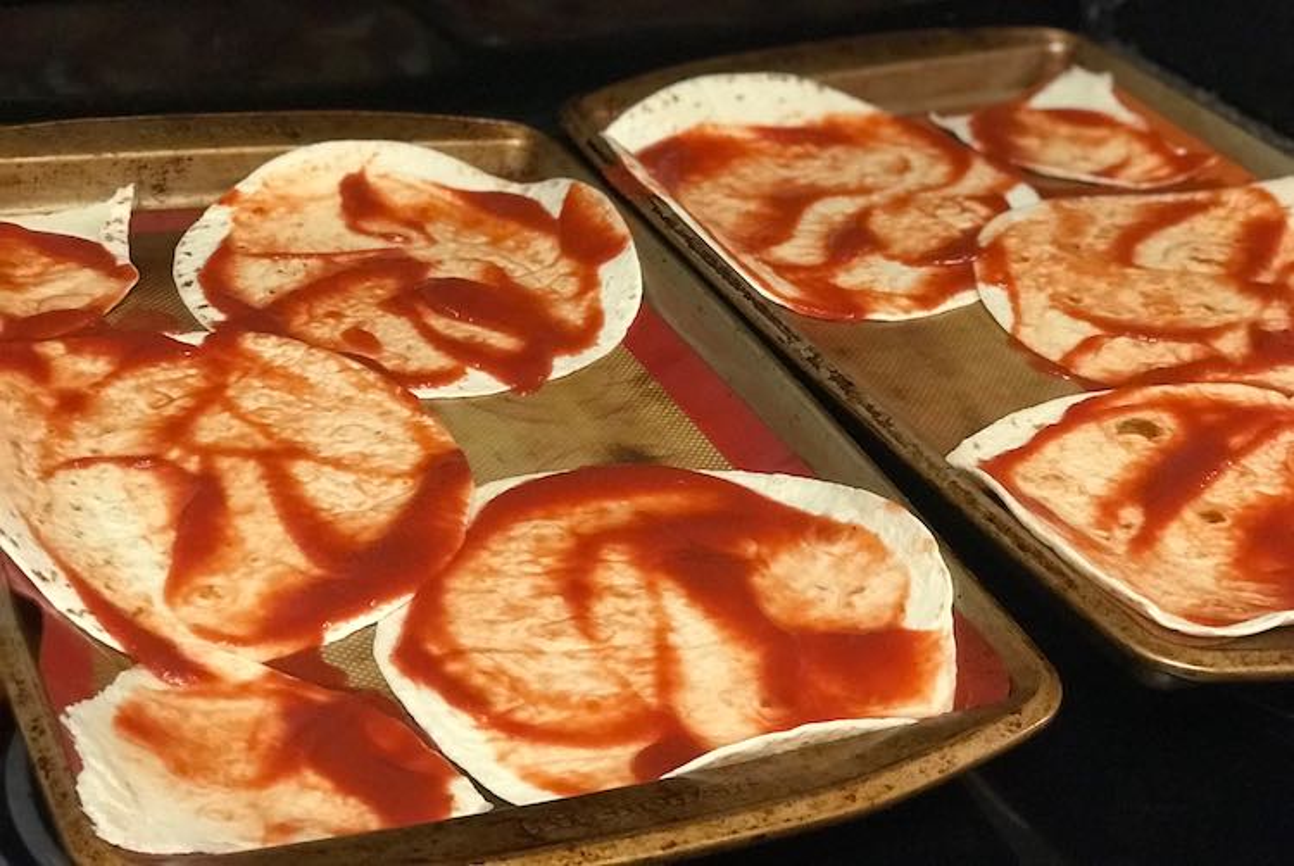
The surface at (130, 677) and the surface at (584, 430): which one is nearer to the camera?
The surface at (130, 677).
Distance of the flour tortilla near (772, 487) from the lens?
0.878 m.
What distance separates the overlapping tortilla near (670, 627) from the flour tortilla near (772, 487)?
0.082 m.
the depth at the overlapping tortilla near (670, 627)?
0.823 m.
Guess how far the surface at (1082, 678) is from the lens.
0.858 m.
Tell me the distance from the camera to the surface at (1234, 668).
0.803 m.
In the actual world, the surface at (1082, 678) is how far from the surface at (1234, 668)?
0.069 m.
